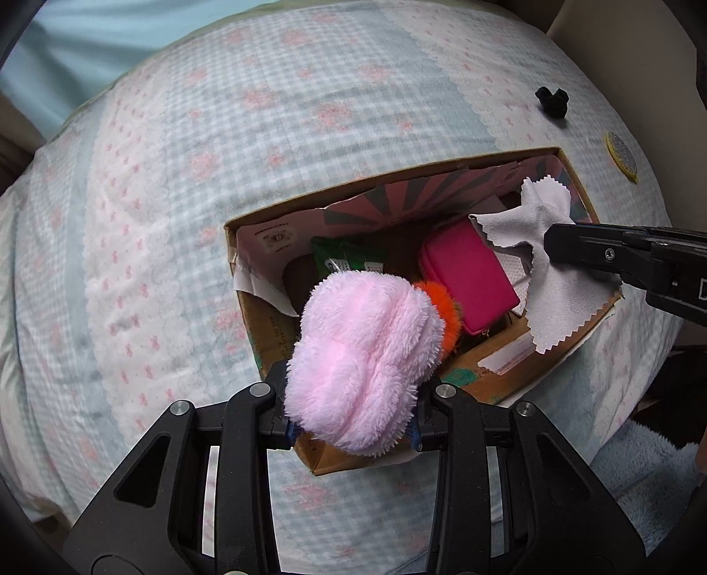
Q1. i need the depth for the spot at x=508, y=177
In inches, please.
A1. 8.7 in

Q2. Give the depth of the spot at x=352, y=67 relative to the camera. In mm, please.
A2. 305 mm

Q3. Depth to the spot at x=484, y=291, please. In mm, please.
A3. 218 mm

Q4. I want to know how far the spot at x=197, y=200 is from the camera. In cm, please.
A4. 26.0 cm

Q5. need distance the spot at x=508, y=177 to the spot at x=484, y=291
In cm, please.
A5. 11.5 cm

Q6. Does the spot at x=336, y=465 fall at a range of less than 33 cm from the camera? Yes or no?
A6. yes

